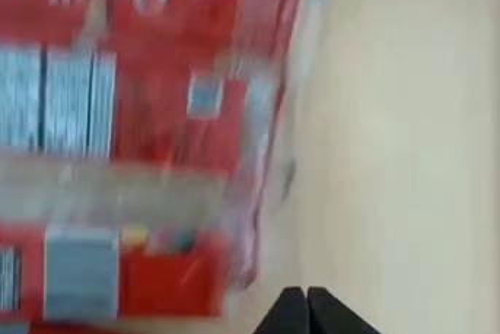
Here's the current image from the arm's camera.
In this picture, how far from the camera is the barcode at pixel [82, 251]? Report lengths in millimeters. 185 millimeters
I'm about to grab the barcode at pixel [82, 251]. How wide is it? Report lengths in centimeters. 3 centimeters
